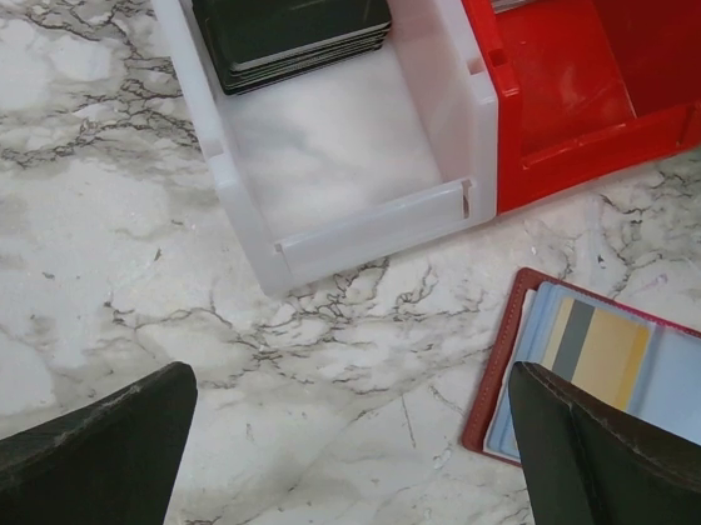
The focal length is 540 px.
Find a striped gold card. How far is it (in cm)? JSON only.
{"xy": [598, 343], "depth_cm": 29.8}
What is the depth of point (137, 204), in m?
0.282
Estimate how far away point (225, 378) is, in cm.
28.2
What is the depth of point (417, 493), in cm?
28.8
